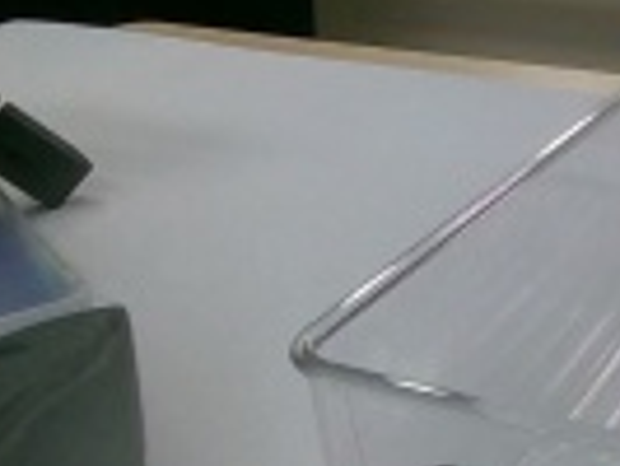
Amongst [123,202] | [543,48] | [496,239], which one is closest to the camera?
[496,239]

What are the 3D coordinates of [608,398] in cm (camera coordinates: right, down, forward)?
(8.0, 4.5, 26.4)

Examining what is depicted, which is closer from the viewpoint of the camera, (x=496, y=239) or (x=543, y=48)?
(x=496, y=239)

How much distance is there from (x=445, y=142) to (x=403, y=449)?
31.1 cm

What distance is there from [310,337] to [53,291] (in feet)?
0.71

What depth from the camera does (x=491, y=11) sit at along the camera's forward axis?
1.72m

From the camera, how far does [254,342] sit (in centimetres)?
32.1

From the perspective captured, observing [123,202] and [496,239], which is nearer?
[496,239]

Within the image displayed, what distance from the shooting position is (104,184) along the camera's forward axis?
465mm

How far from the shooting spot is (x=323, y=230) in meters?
0.39

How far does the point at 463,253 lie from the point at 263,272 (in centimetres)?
16.9

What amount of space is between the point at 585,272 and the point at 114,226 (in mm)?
218

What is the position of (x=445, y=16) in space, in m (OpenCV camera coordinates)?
(0.240, -0.378, 1.775)

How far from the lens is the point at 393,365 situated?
189 millimetres

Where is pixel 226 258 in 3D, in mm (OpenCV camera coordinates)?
(-28, 10, 380)

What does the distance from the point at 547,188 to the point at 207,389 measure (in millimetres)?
121

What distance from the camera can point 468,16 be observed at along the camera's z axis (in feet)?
5.73

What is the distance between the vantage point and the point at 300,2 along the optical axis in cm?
153.2

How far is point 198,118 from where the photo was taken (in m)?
0.53

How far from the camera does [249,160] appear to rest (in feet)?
1.53

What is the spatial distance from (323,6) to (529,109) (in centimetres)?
147.9

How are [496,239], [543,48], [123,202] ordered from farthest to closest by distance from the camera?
[543,48] > [123,202] > [496,239]
